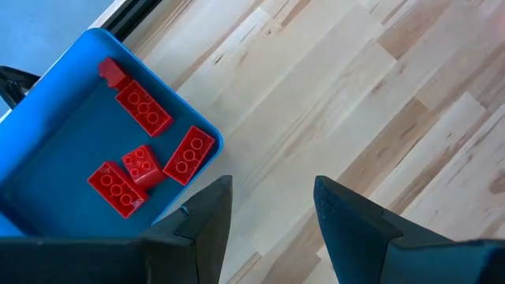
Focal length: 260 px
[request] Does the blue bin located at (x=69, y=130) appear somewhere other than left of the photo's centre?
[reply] No.
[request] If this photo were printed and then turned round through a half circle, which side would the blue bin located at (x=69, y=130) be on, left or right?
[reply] Right.
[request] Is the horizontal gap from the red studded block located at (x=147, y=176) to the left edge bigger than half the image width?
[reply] No.
